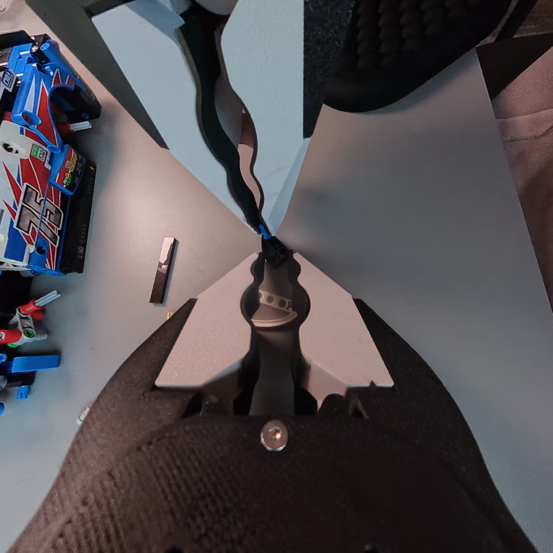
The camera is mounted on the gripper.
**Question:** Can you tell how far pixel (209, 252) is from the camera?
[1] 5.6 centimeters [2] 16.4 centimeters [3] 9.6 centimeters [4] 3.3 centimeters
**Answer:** 2

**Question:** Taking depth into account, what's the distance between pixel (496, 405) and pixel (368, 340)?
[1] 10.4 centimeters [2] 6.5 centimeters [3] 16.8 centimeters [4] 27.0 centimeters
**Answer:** 1

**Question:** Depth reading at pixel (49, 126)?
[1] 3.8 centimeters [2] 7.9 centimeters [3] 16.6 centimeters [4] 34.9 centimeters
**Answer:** 3

